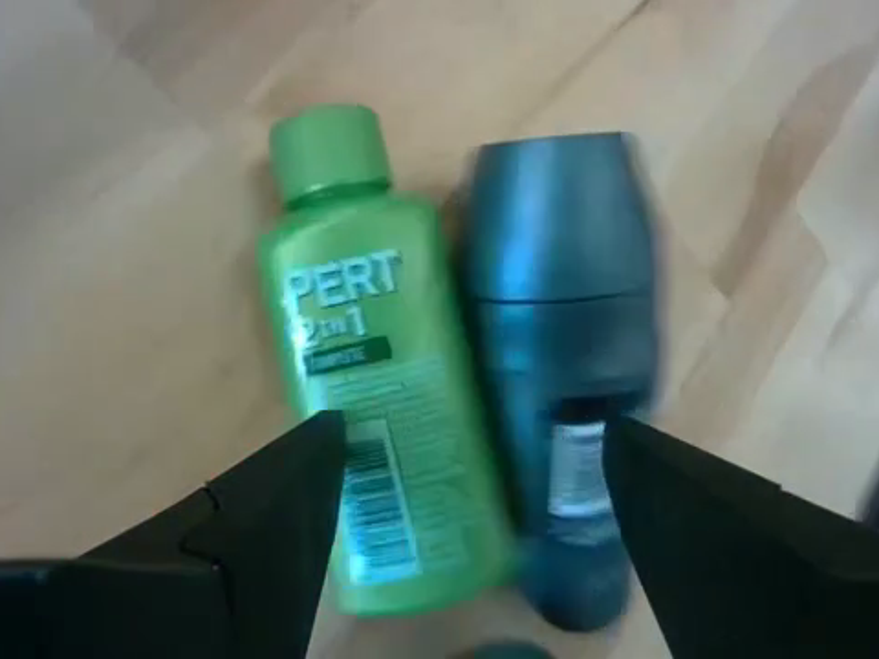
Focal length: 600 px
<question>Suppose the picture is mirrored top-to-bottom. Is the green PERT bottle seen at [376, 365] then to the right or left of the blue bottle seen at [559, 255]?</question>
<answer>left</answer>
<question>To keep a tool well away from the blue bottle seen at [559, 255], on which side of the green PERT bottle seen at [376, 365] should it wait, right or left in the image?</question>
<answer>left</answer>
